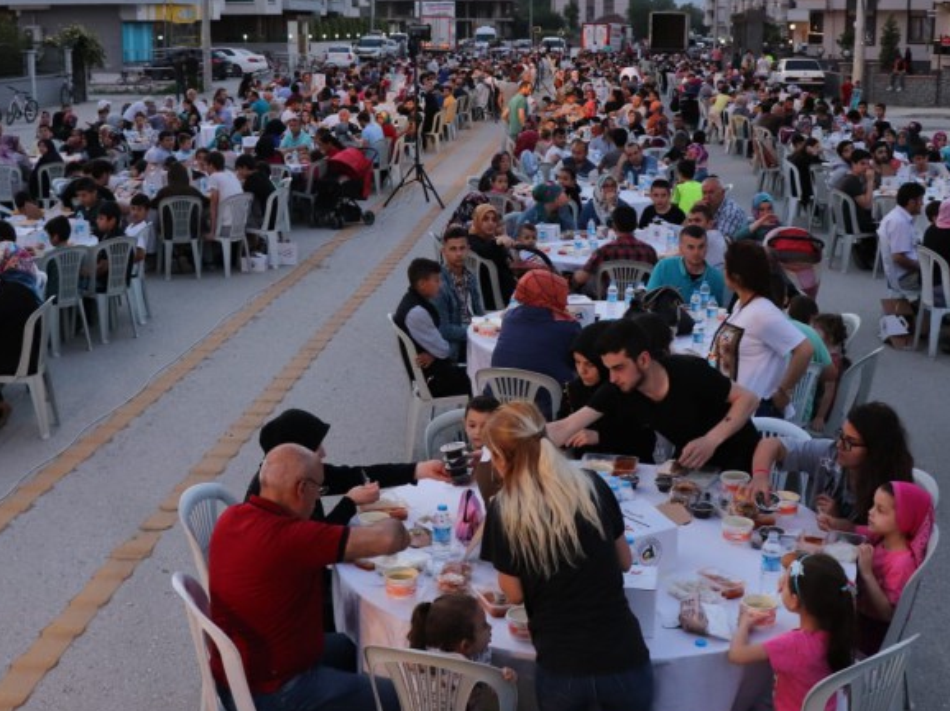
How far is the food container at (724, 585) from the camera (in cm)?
478.1
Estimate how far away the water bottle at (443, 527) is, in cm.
520.3
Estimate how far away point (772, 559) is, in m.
4.941
